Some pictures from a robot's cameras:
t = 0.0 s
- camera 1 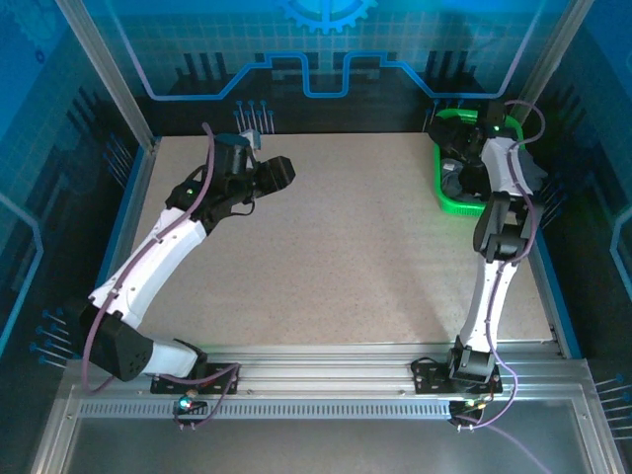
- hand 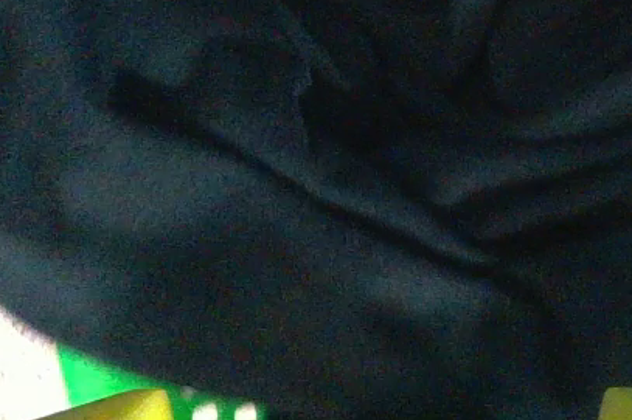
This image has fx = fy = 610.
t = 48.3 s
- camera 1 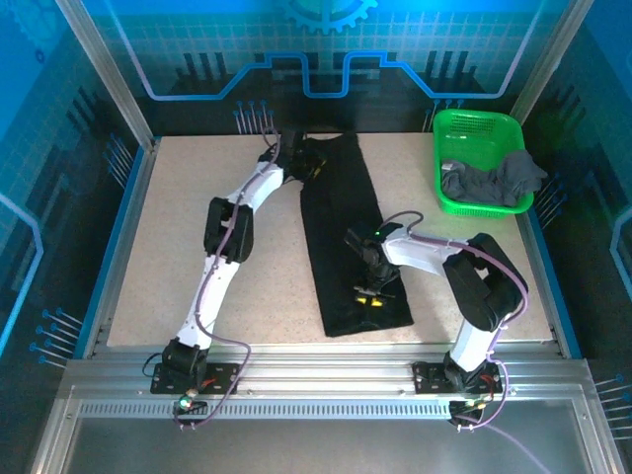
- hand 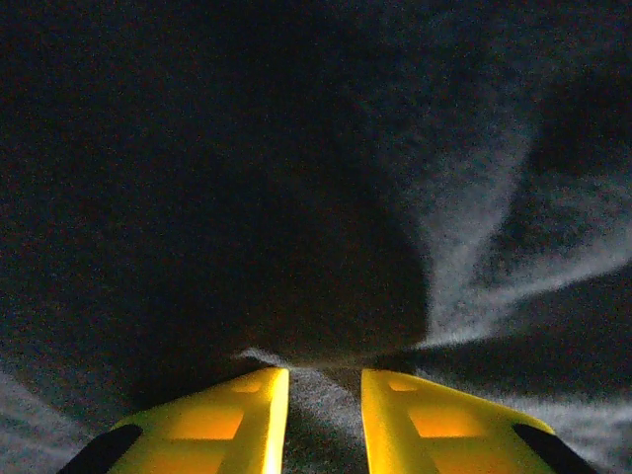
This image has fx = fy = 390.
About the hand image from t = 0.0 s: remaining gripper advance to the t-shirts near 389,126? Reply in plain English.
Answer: The t-shirts near 389,126 is 6.9 centimeters ahead.
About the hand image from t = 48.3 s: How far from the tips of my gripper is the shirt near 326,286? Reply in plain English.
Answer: Close to 3.0 centimeters.
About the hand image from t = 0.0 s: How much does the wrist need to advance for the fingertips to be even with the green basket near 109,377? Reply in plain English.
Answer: 2.5 centimeters more.
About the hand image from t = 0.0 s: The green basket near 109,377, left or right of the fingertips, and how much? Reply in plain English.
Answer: It's 5.5 centimeters to the left.
